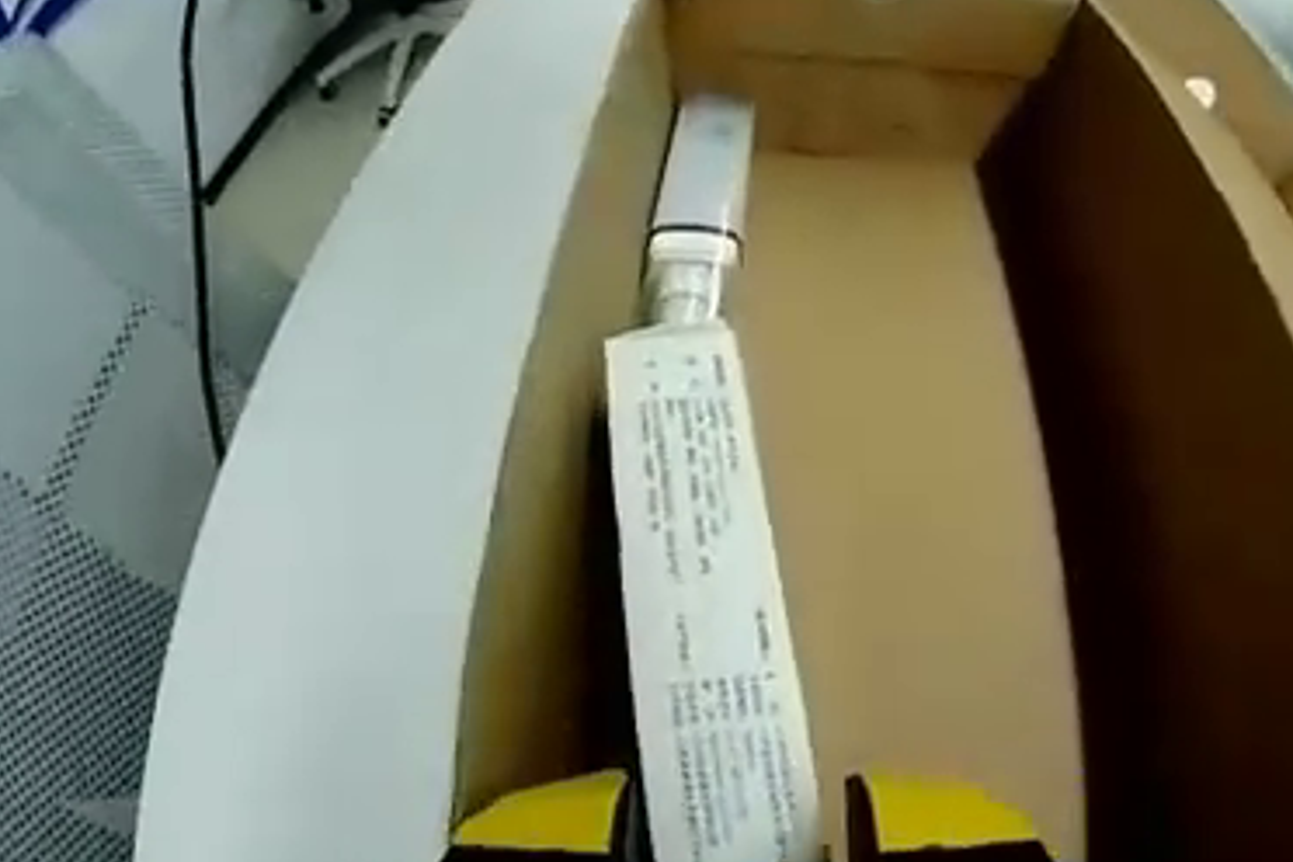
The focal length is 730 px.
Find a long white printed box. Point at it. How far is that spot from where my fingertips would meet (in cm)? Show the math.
Where the fingertips would meet: pixel (805, 755), depth ≈ 12.8 cm
Long white printed box: pixel (728, 780), depth ≈ 10.8 cm
Forward = object depth - fingertip depth = 10.8 - 12.8 = -2.0 cm
Right of the fingertips ≈ -1.4 cm
Down from the fingertips ≈ -0.4 cm
Straight-line distance = √(forward² + right² + down²) = √((-2.0)² + (-1.4)² + (-0.4)²) = 2.5 cm
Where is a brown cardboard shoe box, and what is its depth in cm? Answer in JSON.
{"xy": [1145, 519], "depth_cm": 17.5}
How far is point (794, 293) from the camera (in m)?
0.24
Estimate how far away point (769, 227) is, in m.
0.25
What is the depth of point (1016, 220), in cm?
25.8
